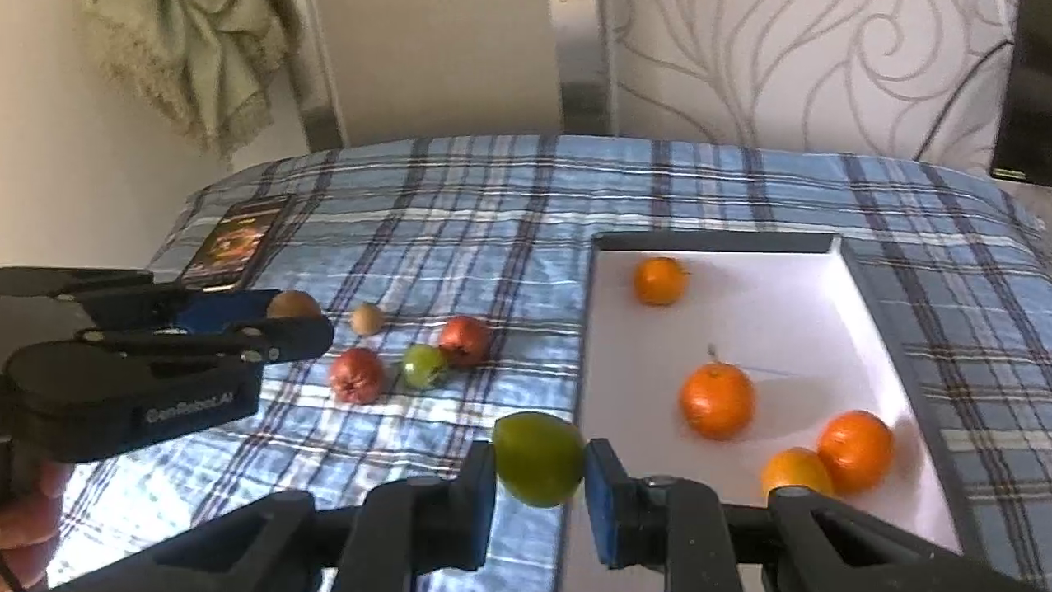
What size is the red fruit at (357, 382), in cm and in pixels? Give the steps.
Physical size ≈ 3.5 cm
Edge pixels: (357, 346), (357, 403)
Apparent size = 403 - 346 = 57 px
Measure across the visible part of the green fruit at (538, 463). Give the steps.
Physical size ≈ 2.4 cm
Edge pixels: (538, 412), (538, 507)
Apparent size = 507 - 412 = 95 px
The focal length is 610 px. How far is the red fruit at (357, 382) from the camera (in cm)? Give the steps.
Depth = focal length · physical size / apparent size = 610 · 3.5 / 57 = 37.5 cm
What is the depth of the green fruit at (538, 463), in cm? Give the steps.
Depth = focal length · physical size / apparent size = 610 · 2.4 / 95 = 15.4 cm
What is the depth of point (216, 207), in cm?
62.9
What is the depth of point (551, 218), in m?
0.521
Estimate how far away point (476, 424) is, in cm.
34.5
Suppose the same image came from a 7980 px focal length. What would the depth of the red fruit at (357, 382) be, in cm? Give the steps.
Depth = focal length · physical size / apparent size = 7980 · 3.5 / 57 = 490.0 cm
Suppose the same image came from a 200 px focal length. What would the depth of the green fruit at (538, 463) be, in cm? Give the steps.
Depth = focal length · physical size / apparent size = 200 · 2.4 / 95 = 5.1 cm
